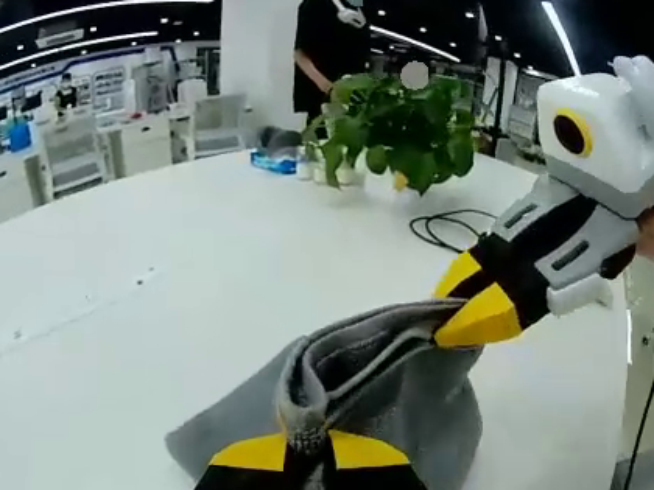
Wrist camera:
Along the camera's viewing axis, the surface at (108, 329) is 320 mm out.
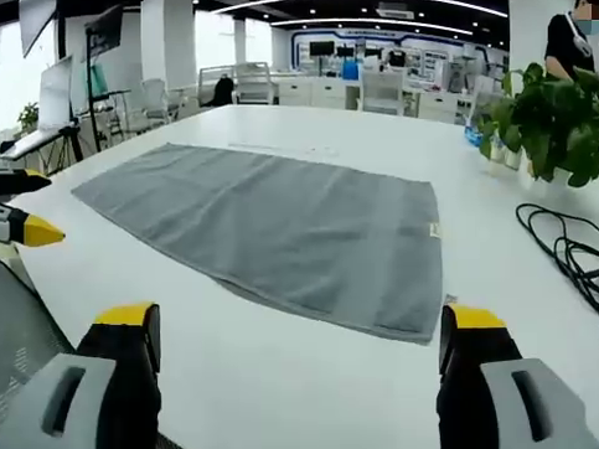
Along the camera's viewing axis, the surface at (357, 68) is 3028 mm out.
